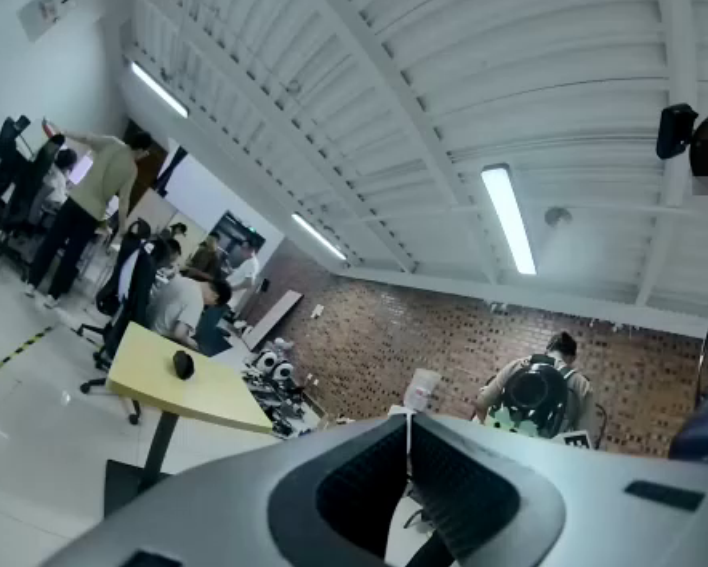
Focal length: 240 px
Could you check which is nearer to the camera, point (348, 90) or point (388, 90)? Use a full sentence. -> Comparing point (348, 90) and point (388, 90), the smaller distance from the camera belongs to point (388, 90).
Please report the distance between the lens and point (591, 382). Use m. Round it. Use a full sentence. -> The distance from the camera to point (591, 382) is 1.4 metres.
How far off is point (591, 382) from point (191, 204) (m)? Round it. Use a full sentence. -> Measured point to point, point (191, 204) and point (591, 382) are 10.1 metres apart.
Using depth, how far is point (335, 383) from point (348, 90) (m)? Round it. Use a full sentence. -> In the real scene, point (335, 383) and point (348, 90) are separated by 3.7 metres, point to point.
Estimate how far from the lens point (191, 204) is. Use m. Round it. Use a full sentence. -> Point (191, 204) is at a depth of 7.3 metres.
